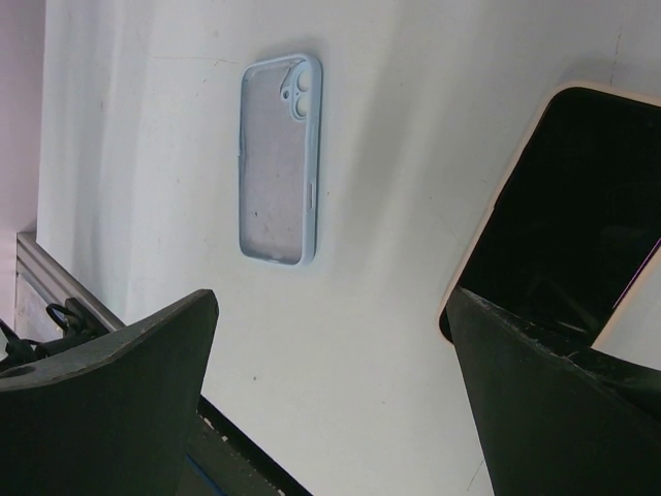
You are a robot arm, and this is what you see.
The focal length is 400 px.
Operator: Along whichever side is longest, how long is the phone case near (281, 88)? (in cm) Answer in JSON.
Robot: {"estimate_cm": 15.6}
